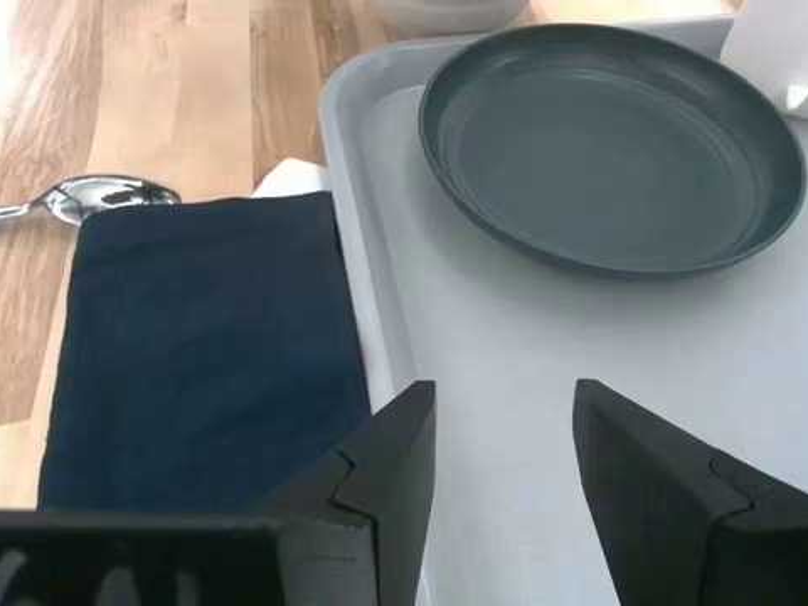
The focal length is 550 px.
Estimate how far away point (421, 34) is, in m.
0.362
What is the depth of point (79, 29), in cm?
37.1
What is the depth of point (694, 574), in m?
0.064
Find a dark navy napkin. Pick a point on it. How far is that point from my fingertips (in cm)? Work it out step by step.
Where the fingertips would meet: at (507, 401), depth ≈ 10.9 cm
Dark navy napkin: at (209, 389), depth ≈ 21.4 cm
Ahead = object depth - fingertip depth = 21.4 - 10.9 = 10.5 cm
Right of the fingertips ≈ -10.6 cm
Down from the fingertips ≈ 1.4 cm
Distance = sqrt(ahead^2 + right^2 + down^2) = sqrt(10.5^2 + (-10.6)^2 + 1.4^2) = 15.0 cm
